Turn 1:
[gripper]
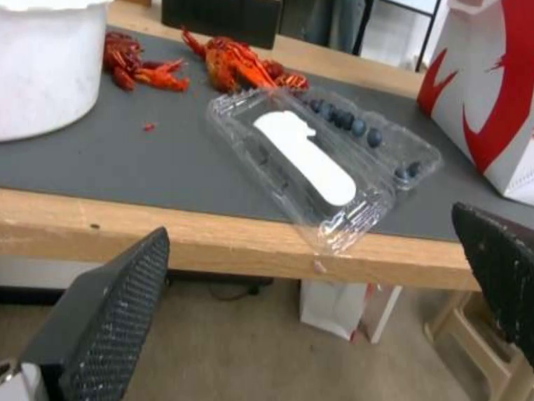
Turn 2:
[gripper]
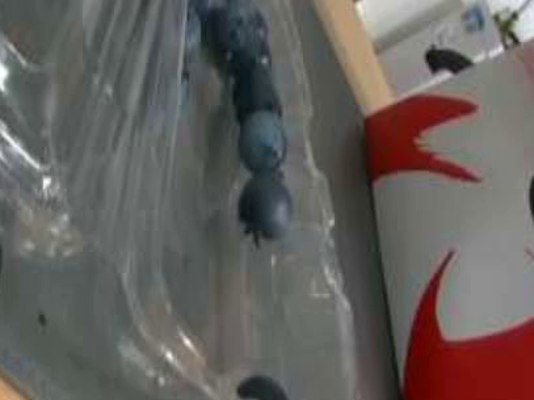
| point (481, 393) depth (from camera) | 406 millimeters |
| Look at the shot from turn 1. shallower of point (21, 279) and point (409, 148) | point (409, 148) |
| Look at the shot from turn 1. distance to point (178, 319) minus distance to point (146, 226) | 896 millimeters |
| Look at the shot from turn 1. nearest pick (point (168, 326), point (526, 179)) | point (526, 179) |
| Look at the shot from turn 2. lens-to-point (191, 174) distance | 225 millimeters |
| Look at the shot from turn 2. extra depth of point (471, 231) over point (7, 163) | 329 millimeters |
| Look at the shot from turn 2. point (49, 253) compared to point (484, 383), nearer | point (49, 253) |
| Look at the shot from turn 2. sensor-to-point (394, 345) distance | 462 millimeters |
